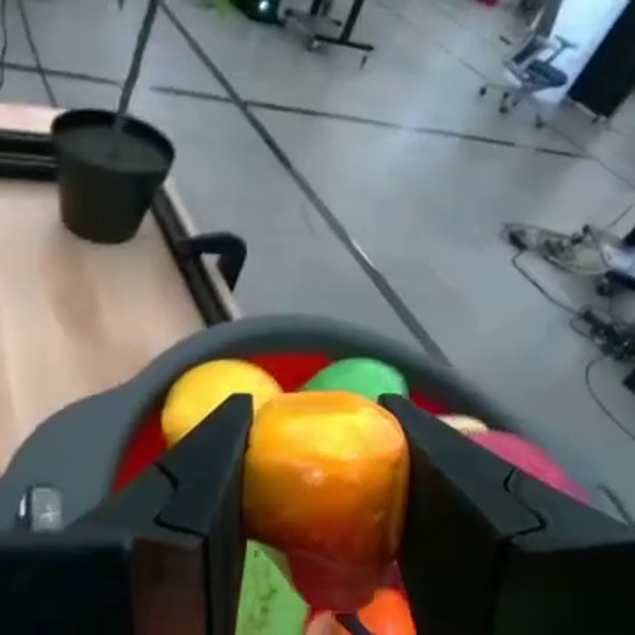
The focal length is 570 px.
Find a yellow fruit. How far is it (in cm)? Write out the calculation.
Position in the image: (223, 378)
Edges: (162, 415), (265, 372)
Apparent size = sqrt((265 - 162)^2 + (415 - 372)^2) = 112 px
Actual size ≈ 4.0 cm
Depth = focal length * actual size / apparent size = 570 * 4.0 / 112 = 20.4 cm
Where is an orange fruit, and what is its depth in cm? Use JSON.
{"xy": [325, 477], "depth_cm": 8.2}
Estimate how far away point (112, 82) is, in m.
2.949
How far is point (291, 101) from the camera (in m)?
3.612
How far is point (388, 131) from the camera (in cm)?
381.2
